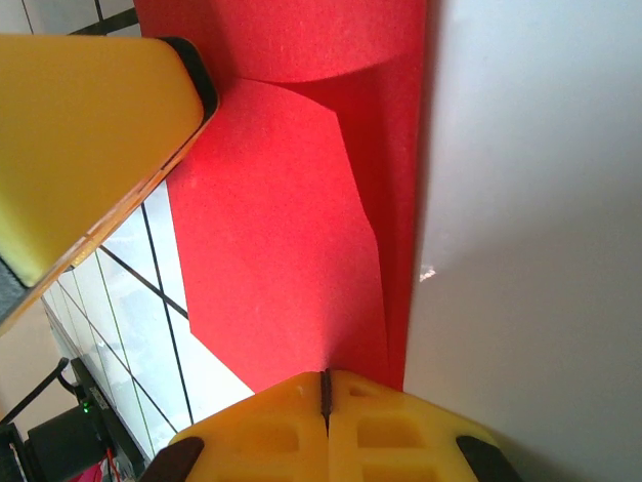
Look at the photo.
Q: distance between the surface at 454,363 and the surface at 422,359 in millimetres?
=> 6mm
What's the depth of the surface at 134,56 in this frame in millimetres?
=> 65mm
Depth-wise, which is further back, the surface at 206,338 or the surface at 337,91?
=> the surface at 206,338
The surface at 454,363 — depth in millimetres?
=> 67mm
Work out how far the surface at 175,296 is from the camera's viewpoint. [millimetres]
=> 158mm
The surface at 422,359 — depth in millimetres?
=> 72mm
